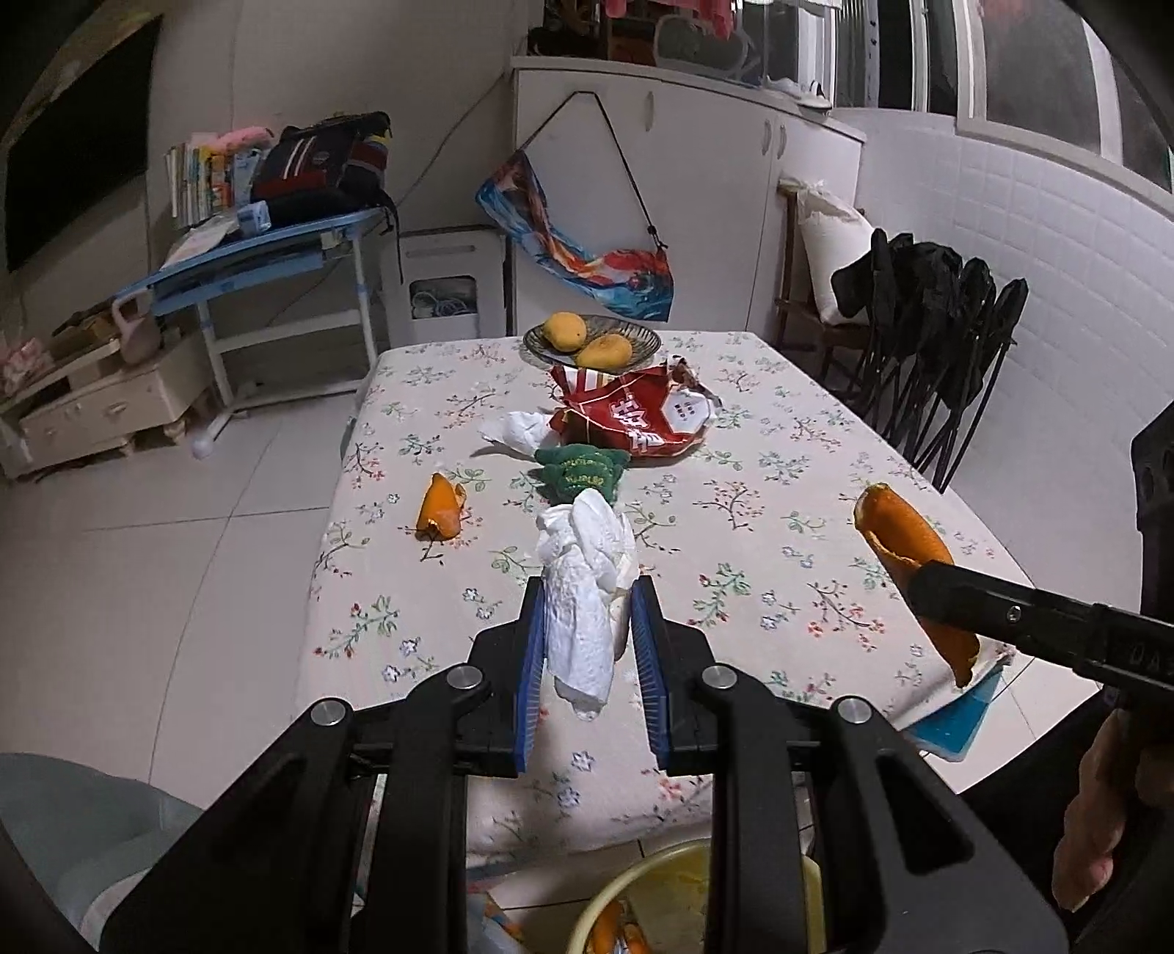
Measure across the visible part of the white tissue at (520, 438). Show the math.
Actual span ≈ 3.5 cm
Edge pixels: (511, 412), (527, 456)
Apparent span = sqrt((527 - 511)^2 + (456 - 412)^2) = 47 px
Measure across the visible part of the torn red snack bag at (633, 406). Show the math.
Actual span ≈ 12.0 cm
Edge pixels: (563, 406), (720, 406)
Apparent span = 720 - 563 = 157 px
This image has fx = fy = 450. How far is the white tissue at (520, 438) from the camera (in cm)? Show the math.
Depth = focal length * actual span / apparent span = 450 * 3.5 / 47 = 33.5 cm
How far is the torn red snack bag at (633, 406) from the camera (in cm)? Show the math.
Depth = focal length * actual span / apparent span = 450 * 12.0 / 157 = 34.4 cm
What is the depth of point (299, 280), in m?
1.16
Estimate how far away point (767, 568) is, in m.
0.26
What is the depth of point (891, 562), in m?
0.12
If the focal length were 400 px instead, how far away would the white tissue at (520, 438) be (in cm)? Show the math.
Depth = focal length * actual span / apparent span = 400 * 3.5 / 47 = 29.8 cm
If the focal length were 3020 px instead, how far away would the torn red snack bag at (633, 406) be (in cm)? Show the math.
Depth = focal length * actual span / apparent span = 3020 * 12.0 / 157 = 230.8 cm
